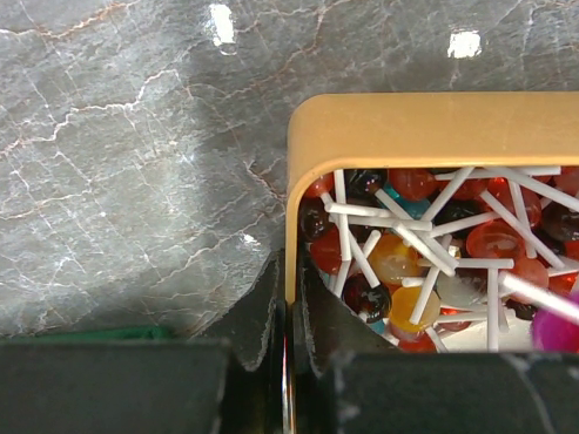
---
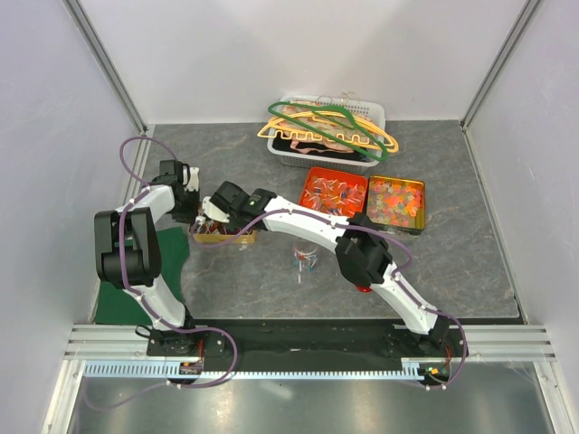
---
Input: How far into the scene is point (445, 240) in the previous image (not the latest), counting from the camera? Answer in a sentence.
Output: Point (445, 240) in the previous image (not the latest) appears at a camera distance of 13.8 cm.
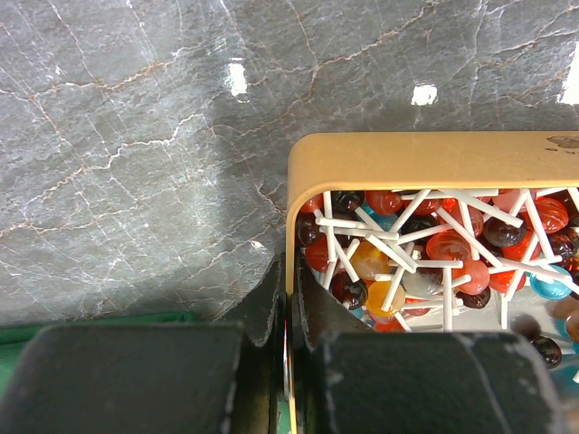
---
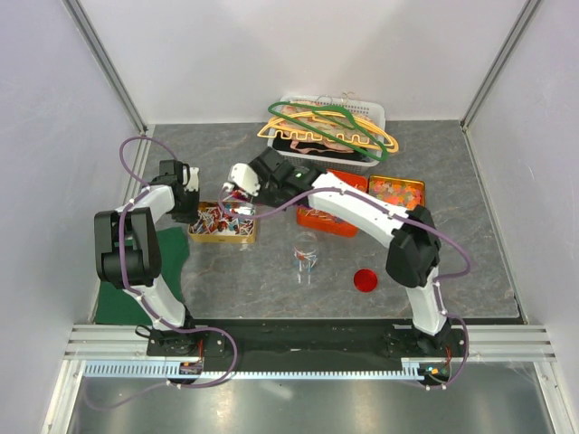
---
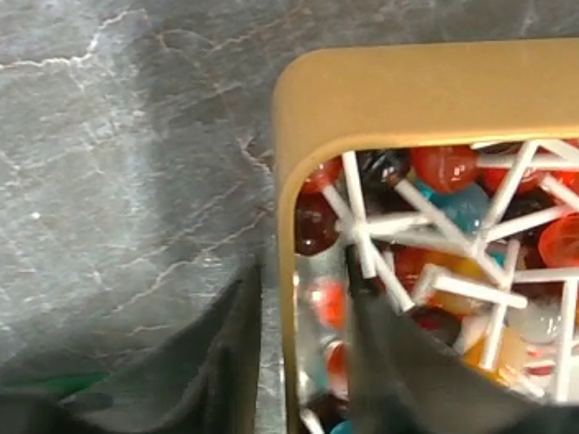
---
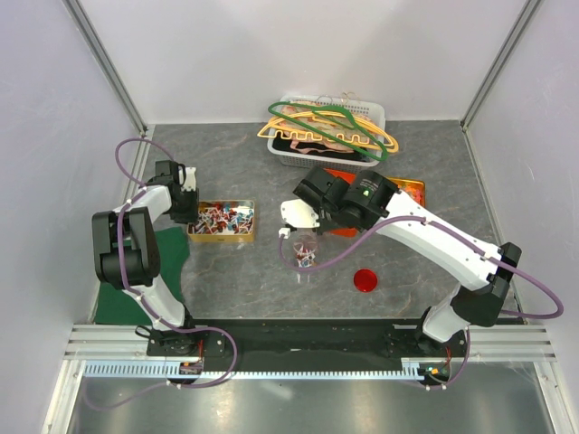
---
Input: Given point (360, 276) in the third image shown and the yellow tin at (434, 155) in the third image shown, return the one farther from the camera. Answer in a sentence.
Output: Of the two, point (360, 276) in the third image shown and the yellow tin at (434, 155) in the third image shown, the farther is point (360, 276) in the third image shown.
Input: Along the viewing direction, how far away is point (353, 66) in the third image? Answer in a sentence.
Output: Looking through the camera, point (353, 66) in the third image is about 12.0 cm away.
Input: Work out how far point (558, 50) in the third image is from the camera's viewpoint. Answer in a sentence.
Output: Relative to the camera, point (558, 50) in the third image sits at a depth of 11.9 cm.
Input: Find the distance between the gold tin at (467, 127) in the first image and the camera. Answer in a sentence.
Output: The gold tin at (467, 127) in the first image lies at roughly 10.6 cm from the camera.
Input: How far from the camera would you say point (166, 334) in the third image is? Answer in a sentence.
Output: The distance from the camera to point (166, 334) in the third image is 3.4 cm.
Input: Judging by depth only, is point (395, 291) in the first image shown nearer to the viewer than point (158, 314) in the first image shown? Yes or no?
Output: yes
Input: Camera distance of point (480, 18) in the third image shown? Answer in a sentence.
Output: Along the camera's viewing axis, point (480, 18) in the third image shown is 11.4 cm out.
